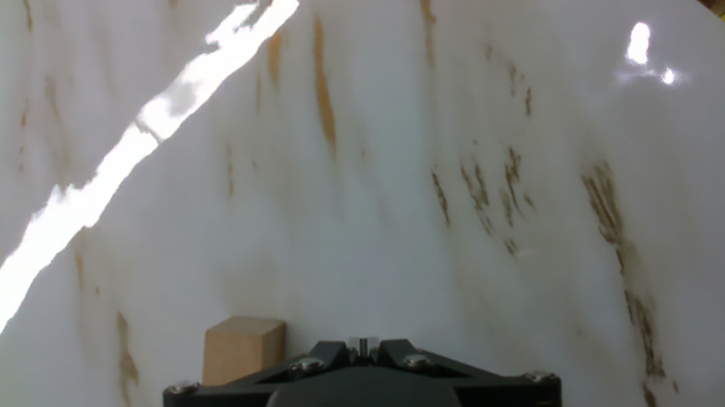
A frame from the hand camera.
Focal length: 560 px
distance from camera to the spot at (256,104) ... 0.304 m.
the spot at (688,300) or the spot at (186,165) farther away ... The spot at (186,165).
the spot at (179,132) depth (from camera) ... 0.313 m.
